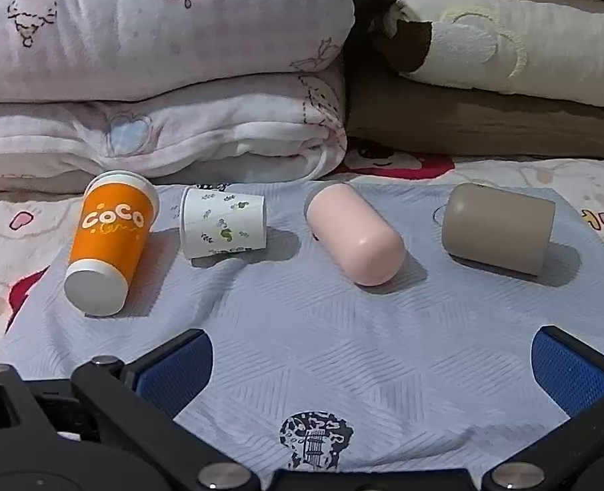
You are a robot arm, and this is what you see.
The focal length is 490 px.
- Would you say point (544, 419) sits under 200 mm away from the camera? Write 1 for yes and 0 for no.
= 0
- Checking: how far is point (368, 1) from my camera right now? Report lengths in mm. Number only.
= 675
- What's the spatial distance between point (544, 419) and point (7, 3)? Report lengths in mm. Number only.
= 728
- Work out how far point (536, 280) is from the camera's viewpoint. Report lengths in mm. Number only.
= 450
- Tell me the distance between the camera and point (478, 165). Report lengths in mm. Number only.
= 690
- Is point (7, 3) nearer to the camera than point (537, 114), or the other way round?
= point (7, 3)
